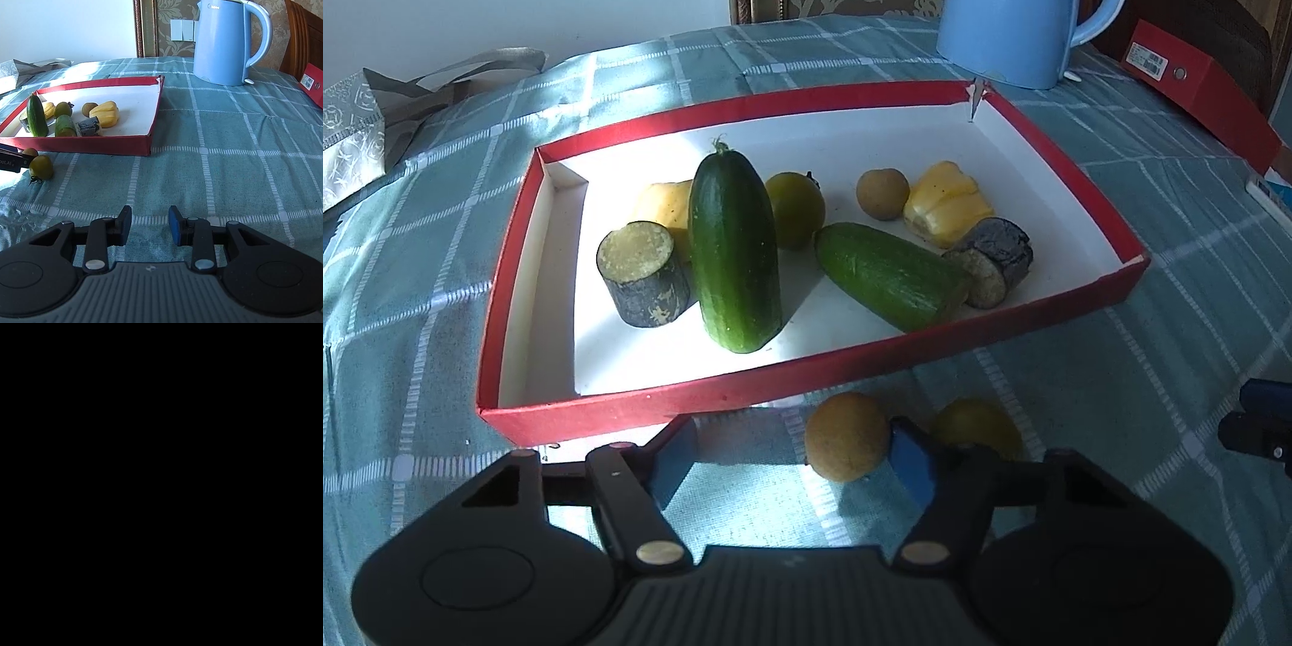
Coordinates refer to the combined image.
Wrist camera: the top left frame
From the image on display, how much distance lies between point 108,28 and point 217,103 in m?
0.572

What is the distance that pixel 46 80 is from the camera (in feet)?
1.653

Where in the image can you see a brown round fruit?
[30,151]

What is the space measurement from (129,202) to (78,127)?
13.1cm

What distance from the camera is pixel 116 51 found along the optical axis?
2.130ft

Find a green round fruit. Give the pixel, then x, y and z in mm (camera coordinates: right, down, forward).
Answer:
[41, 167], at (-150, 8, 199)

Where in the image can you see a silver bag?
[0, 75]

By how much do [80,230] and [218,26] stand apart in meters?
0.465

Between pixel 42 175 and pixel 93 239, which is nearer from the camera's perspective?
pixel 93 239

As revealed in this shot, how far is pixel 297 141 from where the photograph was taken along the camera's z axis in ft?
0.890

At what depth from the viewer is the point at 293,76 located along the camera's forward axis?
56.2cm

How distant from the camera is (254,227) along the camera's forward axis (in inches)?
6.78

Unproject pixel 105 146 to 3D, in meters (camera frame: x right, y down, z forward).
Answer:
(-0.071, -0.020, 0.232)

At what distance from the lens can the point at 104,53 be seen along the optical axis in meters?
0.655

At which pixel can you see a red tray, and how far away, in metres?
(92,145), 0.233 metres

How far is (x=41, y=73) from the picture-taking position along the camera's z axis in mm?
580

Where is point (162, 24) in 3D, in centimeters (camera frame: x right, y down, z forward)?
(1.4, -51.2, 55.8)

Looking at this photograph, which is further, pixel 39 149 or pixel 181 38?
pixel 181 38

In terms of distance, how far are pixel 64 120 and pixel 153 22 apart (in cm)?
55.3

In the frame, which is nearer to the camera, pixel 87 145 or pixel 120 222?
pixel 120 222

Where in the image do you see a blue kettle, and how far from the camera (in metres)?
(221, 45), 0.361 metres

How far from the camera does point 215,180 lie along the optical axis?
21.7 cm
